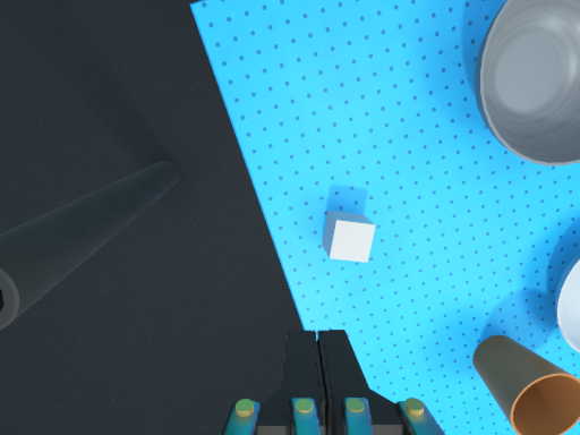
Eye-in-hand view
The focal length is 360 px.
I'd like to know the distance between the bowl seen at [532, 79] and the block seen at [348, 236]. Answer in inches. Around 10.3 in.
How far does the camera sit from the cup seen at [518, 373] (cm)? Around 40.4 cm.
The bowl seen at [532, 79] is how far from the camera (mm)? Around 390 mm.
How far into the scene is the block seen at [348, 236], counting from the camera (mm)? Around 374 mm.
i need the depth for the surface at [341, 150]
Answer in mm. Around 392 mm.
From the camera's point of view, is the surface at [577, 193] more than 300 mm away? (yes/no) Yes.
